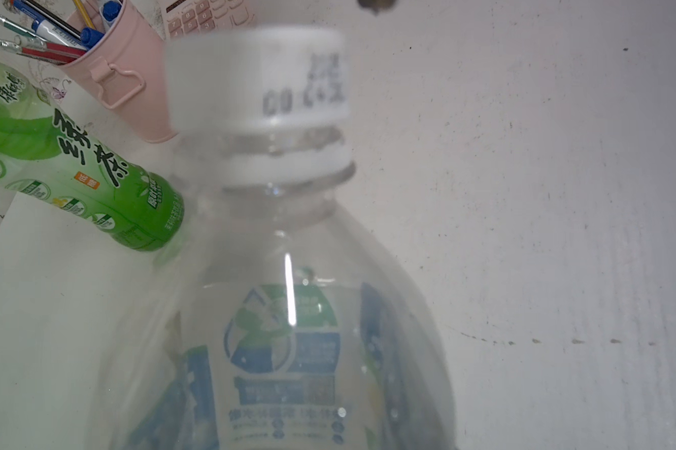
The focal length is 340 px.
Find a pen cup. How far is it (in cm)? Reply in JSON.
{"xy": [120, 68], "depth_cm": 30.9}
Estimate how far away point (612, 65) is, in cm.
23.2
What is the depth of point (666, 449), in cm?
15.7
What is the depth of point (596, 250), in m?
0.196
